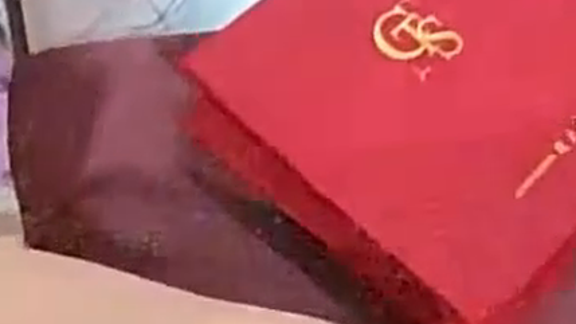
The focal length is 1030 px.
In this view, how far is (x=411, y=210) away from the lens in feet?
1.189

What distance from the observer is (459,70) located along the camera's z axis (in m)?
0.375

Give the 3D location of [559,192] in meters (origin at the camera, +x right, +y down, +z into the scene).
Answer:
(0.094, 0.011, 0.357)

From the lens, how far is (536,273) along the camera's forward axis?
352 mm

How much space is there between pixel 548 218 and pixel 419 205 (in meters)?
0.044

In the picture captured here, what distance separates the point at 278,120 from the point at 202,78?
0.032m

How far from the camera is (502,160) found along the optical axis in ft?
1.182

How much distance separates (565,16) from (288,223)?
0.443 ft

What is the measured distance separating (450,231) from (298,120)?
0.218ft

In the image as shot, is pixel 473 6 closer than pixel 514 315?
No

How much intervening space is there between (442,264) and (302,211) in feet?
0.171

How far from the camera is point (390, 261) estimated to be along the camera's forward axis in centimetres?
36.2

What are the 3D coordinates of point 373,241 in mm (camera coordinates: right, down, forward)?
(30, 28, 363)

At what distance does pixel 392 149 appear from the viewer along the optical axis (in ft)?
1.199

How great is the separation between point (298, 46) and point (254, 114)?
2.9 centimetres

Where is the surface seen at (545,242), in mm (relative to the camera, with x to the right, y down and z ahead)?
(88, 28, 353)

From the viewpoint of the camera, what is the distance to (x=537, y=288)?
0.351 meters

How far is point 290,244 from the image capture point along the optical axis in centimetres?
37.0

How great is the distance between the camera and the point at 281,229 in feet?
1.213
